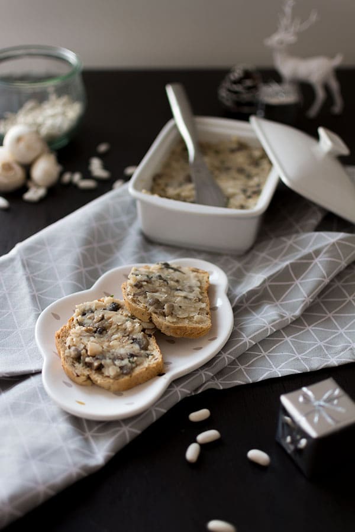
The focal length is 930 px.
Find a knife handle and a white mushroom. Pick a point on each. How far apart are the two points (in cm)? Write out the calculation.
Knife handle: pixel (183, 117), depth ≈ 109.3 cm
White mushroom: pixel (24, 143), depth ≈ 108.8 cm
Difference in the image plane ≈ 18.9 cm
Depth difference = 109.3 − 108.8 = 0.5 cm
Straight-line distance = √(difference in the image plane² + depth difference²) = √(18.9² + 0.5²) = 18.9 cm
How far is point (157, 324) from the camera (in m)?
0.856
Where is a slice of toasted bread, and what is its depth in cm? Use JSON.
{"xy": [108, 347], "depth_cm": 83.5}
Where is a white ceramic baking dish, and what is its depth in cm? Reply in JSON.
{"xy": [193, 214], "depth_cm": 98.0}
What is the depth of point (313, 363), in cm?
87.3
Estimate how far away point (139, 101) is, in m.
1.291
